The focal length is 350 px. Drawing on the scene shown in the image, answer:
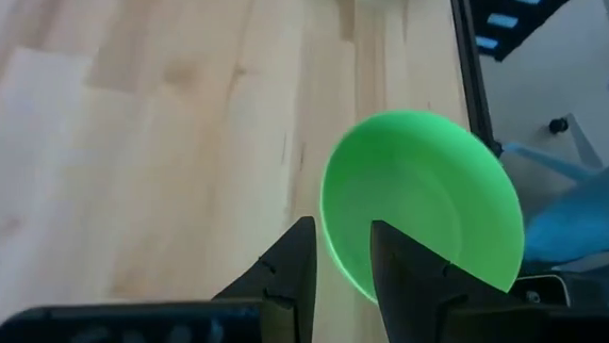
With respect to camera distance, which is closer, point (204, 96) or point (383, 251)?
point (383, 251)

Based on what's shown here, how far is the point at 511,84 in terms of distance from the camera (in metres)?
1.281

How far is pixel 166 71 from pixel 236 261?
0.137 meters

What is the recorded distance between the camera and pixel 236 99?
0.793ft

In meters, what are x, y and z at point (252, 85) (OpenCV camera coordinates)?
(-0.037, -0.061, 0.249)

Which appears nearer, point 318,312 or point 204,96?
point 318,312

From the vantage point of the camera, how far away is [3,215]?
0.610 ft

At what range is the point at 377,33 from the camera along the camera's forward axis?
0.966ft

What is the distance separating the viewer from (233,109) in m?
0.238

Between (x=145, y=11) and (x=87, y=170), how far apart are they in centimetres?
12.6

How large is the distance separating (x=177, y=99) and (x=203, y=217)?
83mm

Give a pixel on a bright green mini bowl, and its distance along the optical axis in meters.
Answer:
(425, 201), 0.238 meters

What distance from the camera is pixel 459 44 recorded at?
0.308 m

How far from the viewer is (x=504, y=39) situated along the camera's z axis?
0.456 metres

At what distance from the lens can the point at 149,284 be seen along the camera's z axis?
18.8 cm

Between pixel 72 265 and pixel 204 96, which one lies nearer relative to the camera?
pixel 72 265

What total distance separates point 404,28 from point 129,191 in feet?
0.843

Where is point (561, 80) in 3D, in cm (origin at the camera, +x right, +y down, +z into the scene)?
(103.8, -36.7, 134.7)
